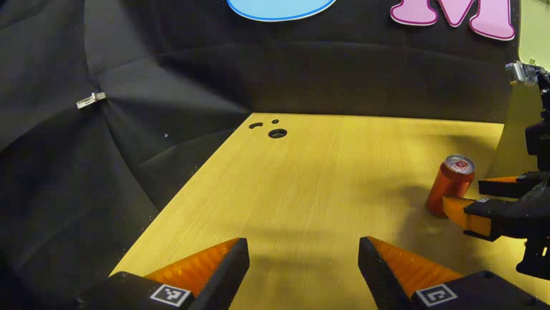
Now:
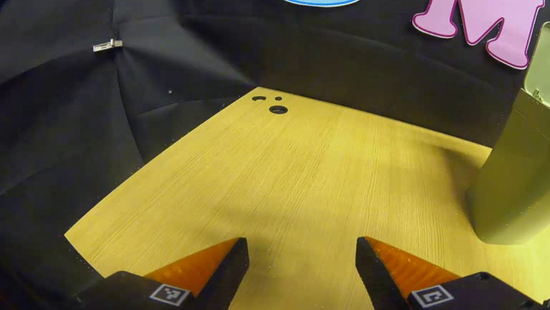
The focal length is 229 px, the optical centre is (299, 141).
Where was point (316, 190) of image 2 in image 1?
[336, 211]
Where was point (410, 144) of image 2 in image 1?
[418, 139]
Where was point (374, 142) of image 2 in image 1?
[383, 146]
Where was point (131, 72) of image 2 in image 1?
[122, 122]
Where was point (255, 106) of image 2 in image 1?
[254, 133]
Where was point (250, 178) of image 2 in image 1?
[266, 211]
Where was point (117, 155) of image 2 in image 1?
[129, 205]
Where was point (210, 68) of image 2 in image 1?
[199, 103]
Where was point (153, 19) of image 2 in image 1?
[130, 63]
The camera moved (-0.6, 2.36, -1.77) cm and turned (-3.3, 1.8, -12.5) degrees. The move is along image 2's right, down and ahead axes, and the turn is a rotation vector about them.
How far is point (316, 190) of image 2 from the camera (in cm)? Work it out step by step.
In image 1: (336, 211)
Lens distortion: too large to triangulate
Estimated depth ≈ 41.1 cm
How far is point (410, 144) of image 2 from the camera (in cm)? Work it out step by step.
In image 1: (418, 139)
Lens distortion: too large to triangulate
Estimated depth ≈ 59.2 cm
